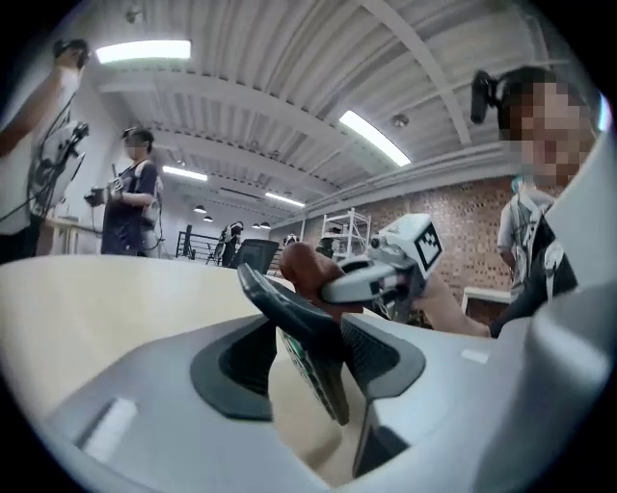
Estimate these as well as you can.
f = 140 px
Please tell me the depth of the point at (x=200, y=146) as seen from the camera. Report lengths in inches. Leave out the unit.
95.1

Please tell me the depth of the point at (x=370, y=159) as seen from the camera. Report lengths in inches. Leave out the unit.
102.5

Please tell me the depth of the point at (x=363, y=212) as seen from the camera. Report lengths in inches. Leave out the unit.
139.0

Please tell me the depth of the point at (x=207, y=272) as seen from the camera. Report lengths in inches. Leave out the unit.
21.6

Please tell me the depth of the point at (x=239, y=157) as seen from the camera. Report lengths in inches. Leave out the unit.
113.4

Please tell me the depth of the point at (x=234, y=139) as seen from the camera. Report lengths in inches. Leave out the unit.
99.6

